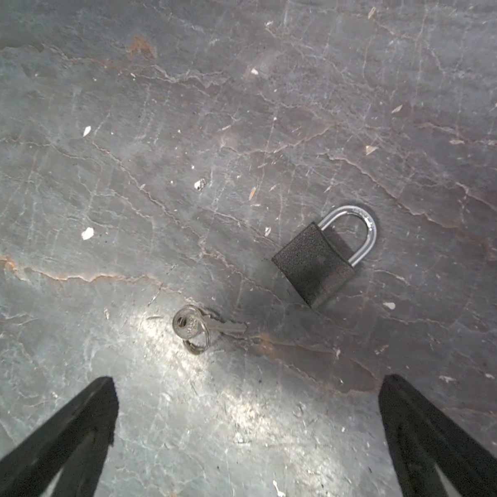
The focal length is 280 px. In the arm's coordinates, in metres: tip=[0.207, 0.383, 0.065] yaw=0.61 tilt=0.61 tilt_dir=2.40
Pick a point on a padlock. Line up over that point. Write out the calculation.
Padlock: at (315, 268)
Where the gripper would land: (261, 353)
Gap right in the image ≈ 0.028 m
Gap up in the image ≈ 0.042 m
Image right, in the arm's axes = (cos(yaw), sin(yaw)) = (cos(0.61), sin(0.61)) = (0.820, 0.573)
Image up, in the arm's axes = (-sin(yaw), cos(yaw)) = (-0.573, 0.820)
Move = gap right × image right + gap up × image up = 0.028 × (0.820, 0.573) + 0.042 × (-0.573, 0.820) = (-0.001, 0.050) m
Goal = tip + move = (0.207, 0.383) + (-0.001, 0.050) = (0.206, 0.433) m
Distance to move = √((-0.001)² + 0.050²) = 0.050 m
Lined up before moving (within 0.02 m)? 0.050 ≥ 0.02, so no
